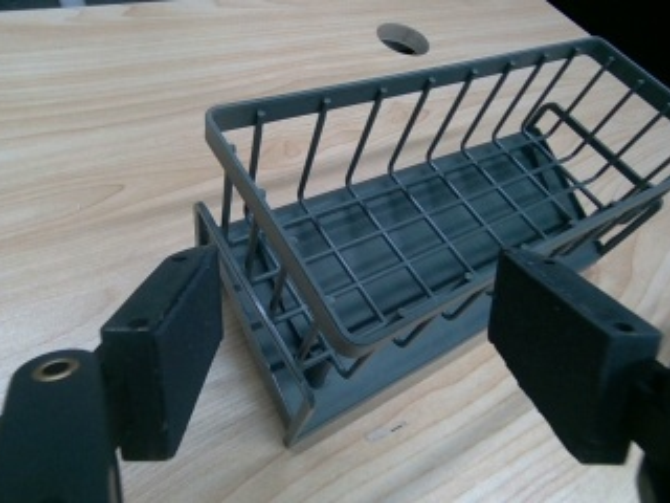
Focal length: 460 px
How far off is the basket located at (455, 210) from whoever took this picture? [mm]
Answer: About 260 mm.
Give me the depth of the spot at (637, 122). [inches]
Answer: 17.0 in or so.
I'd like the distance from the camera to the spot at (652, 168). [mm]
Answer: Depth: 393 mm.
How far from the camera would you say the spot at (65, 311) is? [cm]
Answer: 20.0 cm.
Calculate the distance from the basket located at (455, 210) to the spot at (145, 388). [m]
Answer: That's roughly 0.219 m.
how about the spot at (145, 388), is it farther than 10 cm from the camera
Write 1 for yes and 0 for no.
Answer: 0
